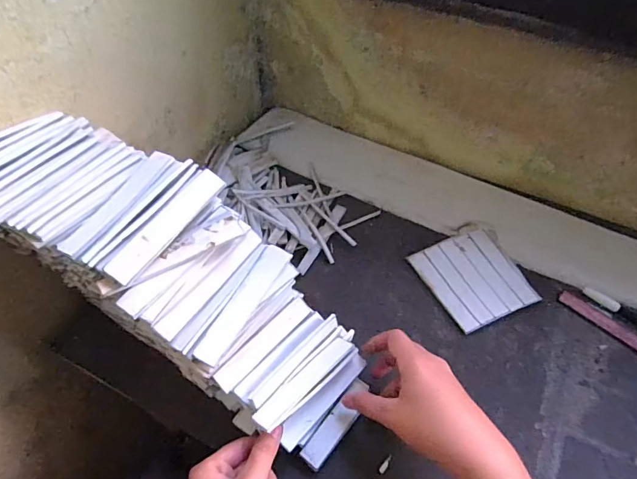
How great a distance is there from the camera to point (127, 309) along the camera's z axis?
0.288m

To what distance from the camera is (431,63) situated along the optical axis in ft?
1.680

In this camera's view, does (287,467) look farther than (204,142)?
No

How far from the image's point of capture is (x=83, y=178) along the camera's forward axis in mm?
326

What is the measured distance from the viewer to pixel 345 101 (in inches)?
23.62

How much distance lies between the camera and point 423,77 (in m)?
0.527

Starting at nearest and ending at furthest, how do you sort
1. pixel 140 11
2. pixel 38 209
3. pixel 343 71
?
pixel 38 209, pixel 140 11, pixel 343 71

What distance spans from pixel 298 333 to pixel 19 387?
29.9cm

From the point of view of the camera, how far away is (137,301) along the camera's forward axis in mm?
293

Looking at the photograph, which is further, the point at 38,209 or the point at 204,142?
the point at 204,142

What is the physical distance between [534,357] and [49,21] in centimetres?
52.2

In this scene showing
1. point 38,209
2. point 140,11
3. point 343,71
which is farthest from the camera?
point 343,71

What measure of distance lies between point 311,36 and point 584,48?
1.013 feet

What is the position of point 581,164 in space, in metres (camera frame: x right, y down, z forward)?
(0.308, -0.087, 0.505)

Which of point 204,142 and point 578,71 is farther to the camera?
point 204,142

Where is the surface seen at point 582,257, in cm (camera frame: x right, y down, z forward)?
(32.3, 2.3, 52.0)

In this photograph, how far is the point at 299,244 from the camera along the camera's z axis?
500 mm

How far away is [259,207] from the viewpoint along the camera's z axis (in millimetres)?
517

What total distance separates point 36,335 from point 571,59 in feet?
2.010

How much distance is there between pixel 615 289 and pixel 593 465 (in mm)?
219

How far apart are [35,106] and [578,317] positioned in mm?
551

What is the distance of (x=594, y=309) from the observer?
0.455m

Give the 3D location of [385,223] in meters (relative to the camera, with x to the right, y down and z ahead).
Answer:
(0.082, -0.018, 0.528)
